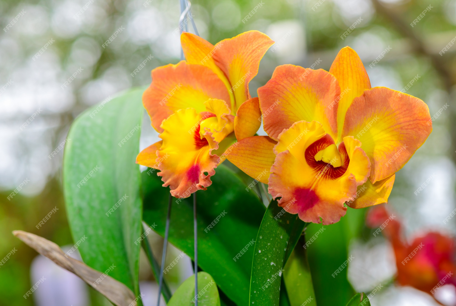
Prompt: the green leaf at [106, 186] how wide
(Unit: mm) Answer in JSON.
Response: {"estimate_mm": 60}

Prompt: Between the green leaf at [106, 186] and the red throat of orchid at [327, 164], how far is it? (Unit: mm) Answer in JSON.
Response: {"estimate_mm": 181}

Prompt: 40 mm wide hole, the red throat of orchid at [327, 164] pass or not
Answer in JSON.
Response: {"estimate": true}

